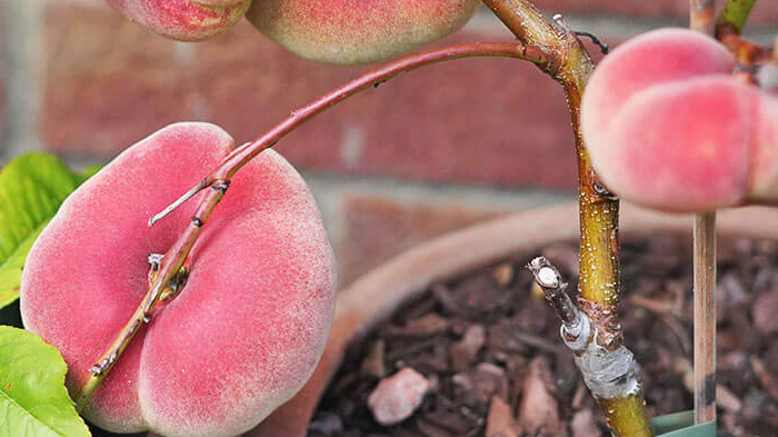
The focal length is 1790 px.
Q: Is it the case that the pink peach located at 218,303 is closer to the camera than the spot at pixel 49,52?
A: yes
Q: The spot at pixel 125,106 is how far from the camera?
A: 740mm
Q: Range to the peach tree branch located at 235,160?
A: 404mm
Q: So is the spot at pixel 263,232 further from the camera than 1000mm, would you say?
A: no
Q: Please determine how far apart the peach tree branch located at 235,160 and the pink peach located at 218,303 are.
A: 33mm
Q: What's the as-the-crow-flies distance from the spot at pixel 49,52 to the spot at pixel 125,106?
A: 38mm
